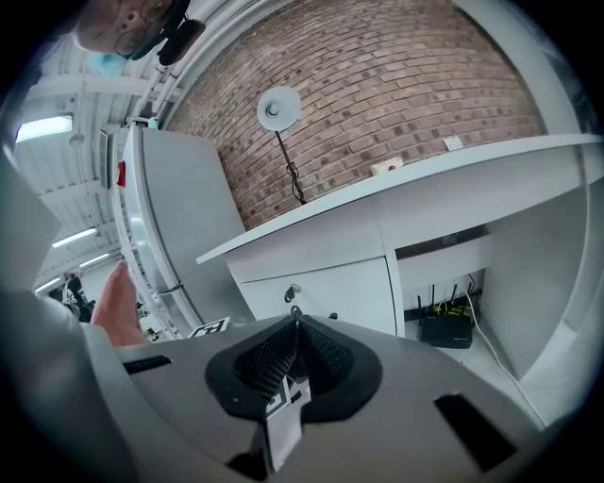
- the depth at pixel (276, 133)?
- Approx. 18.4 in
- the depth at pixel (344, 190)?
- Approx. 4.3 in
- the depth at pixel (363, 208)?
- Approx. 6.2 in
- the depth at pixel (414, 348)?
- Approx. 2.0 in
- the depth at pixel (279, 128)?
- Approx. 15.6 in
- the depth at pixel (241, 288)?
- Approx. 12.0 in
